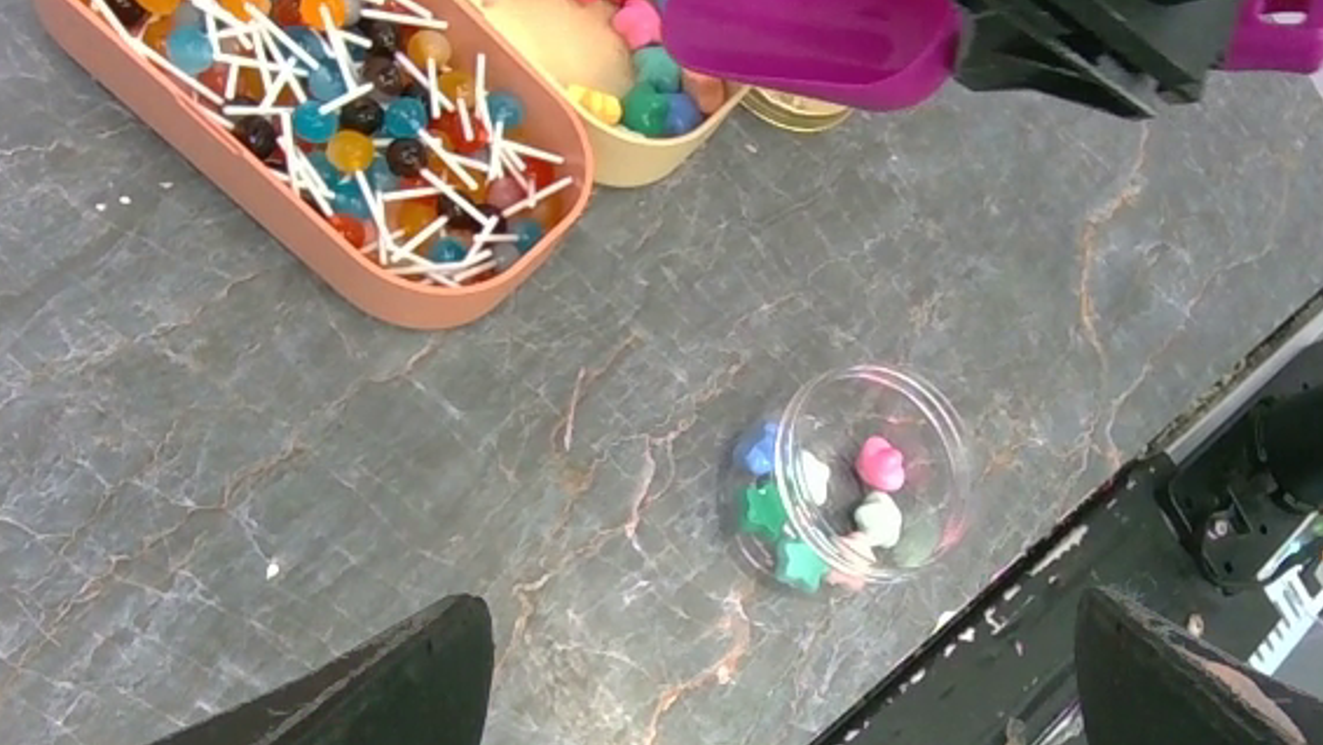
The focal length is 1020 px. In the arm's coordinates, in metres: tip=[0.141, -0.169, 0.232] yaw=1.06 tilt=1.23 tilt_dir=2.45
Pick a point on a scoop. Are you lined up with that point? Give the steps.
Scoop: pixel (806, 12)
Where the gripper would land if it went straight down: (480, 716)
Offset right in the image: about 0.075 m
Offset up in the image: about 0.240 m
Image right, in the arm's axes = (cos(yaw), sin(yaw)) = (cos(1.06), sin(1.06)) = (0.489, 0.872)
Image up, in the arm's axes = (-sin(yaw), cos(yaw)) = (-0.872, 0.489)
Move = offset right * image right + offset up * image up = 0.075 * (0.489, 0.872) + 0.240 * (-0.872, 0.489) = (-0.173, 0.183) m
New position = tip + move = (0.141, -0.169) + (-0.173, 0.183) = (-0.032, 0.014) m
Distance to move = sqrt((-0.173)^2 + 0.183^2) = 0.252 m
Lined up (within 0.02 m)? 0.252 >= 0.02, so no
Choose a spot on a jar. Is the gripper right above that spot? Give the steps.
Jar: pixel (860, 408)
Where the gripper would land if it went straight down: (480, 716)
Offset right in the image: about 0.154 m
Offset up in the image: about 0.138 m
Image right, in the arm's axes = (cos(yaw), sin(yaw)) = (cos(1.06), sin(1.06)) = (0.489, 0.872)
Image up, in the arm's axes = (-sin(yaw), cos(yaw)) = (-0.872, 0.489)
Move = offset right * image right + offset up * image up = 0.154 * (0.489, 0.872) + 0.138 * (-0.872, 0.489) = (-0.045, 0.202) m
New position = tip + move = (0.141, -0.169) + (-0.045, 0.202) = (0.096, 0.033) m
Distance to move = sqrt((-0.045)^2 + 0.202^2) = 0.207 m
Lined up (within 0.02 m)? 0.207 >= 0.02, so no
